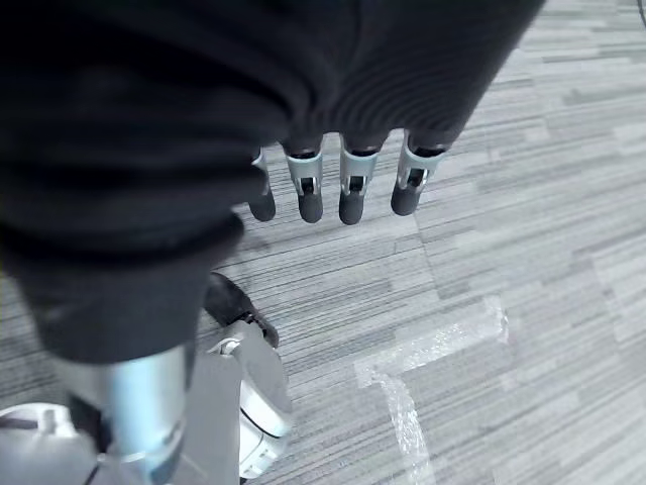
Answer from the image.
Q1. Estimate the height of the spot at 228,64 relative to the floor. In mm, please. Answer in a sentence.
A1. Its height is 515 millimetres.

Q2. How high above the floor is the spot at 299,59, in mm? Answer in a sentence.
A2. It's 517 millimetres up.

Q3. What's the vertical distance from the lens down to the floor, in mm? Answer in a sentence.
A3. The camera is at 576 millimetres.

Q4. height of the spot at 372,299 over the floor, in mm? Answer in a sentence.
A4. Its height is 0 millimetres.

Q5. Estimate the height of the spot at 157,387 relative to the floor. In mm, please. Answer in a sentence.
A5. It's 415 millimetres up.

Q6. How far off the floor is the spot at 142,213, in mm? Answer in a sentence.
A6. It's 499 millimetres up.

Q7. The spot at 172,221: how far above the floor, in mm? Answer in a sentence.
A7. Its height is 495 millimetres.

